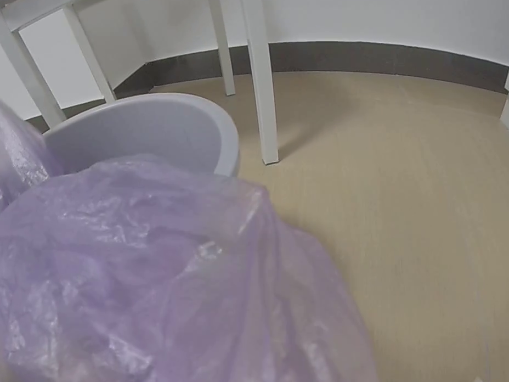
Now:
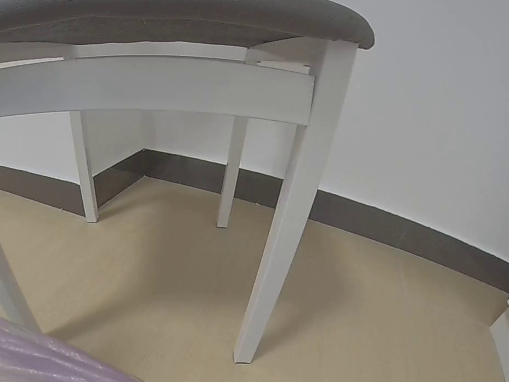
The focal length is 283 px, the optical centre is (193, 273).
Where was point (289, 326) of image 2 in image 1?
[305, 136]
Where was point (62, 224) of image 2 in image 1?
hidden
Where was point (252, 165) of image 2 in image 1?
[237, 41]
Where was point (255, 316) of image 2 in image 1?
[262, 106]
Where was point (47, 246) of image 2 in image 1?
hidden
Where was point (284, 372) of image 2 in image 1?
[309, 163]
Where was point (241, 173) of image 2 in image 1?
[232, 51]
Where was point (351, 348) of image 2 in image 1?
[364, 139]
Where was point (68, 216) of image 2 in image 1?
hidden
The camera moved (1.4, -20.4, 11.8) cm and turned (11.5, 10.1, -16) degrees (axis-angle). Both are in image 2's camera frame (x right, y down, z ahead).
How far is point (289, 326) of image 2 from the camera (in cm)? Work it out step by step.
Match in image 1: (305, 136)
Lens distortion: too large to triangulate
Depth: about 49.0 cm
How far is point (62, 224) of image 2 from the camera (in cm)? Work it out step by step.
Match in image 1: hidden, so can't triangulate
Depth: about 67.6 cm
